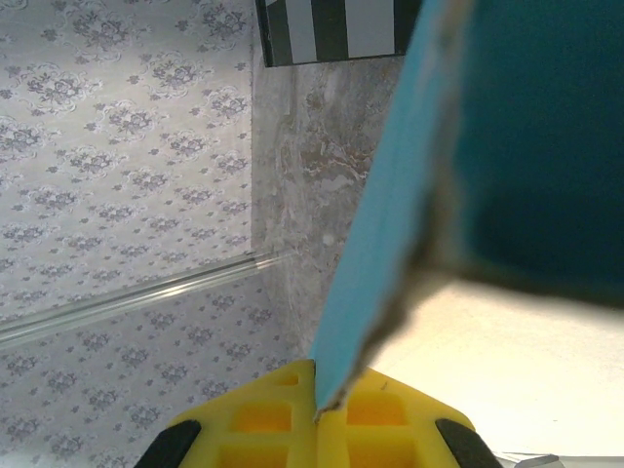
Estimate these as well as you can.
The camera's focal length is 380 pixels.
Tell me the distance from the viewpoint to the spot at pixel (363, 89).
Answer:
roughly 10.2 inches
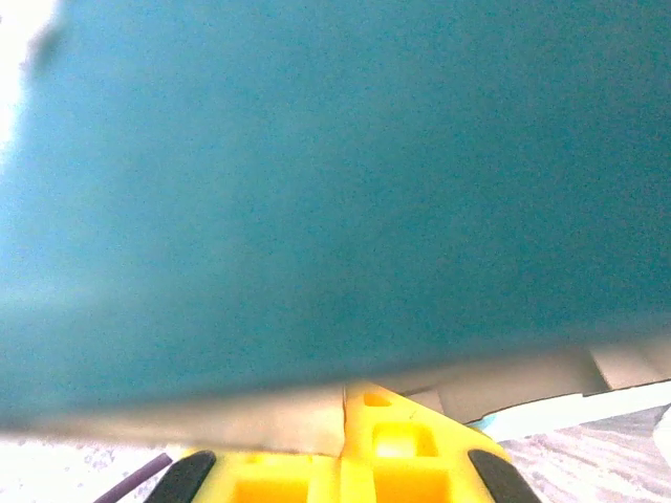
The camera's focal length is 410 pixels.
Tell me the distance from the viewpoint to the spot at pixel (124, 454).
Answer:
roughly 26.5 inches
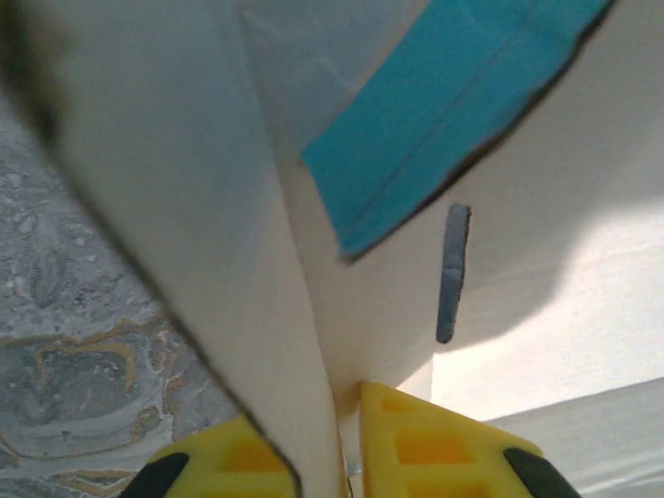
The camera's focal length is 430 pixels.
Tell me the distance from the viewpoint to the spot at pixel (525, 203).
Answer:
roughly 5.6 inches
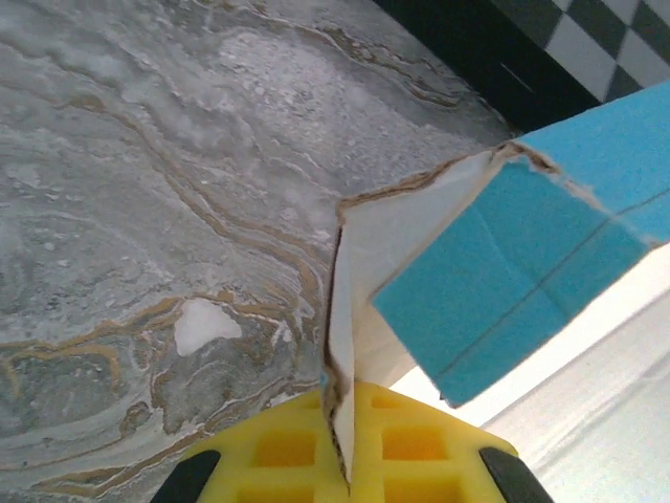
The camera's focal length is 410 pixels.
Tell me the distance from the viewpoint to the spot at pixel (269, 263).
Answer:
roughly 6.1 inches
